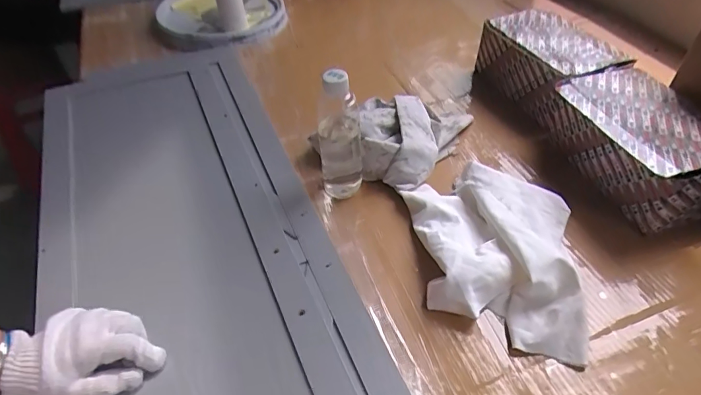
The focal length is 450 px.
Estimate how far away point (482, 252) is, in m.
0.552
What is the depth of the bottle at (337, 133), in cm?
61.4
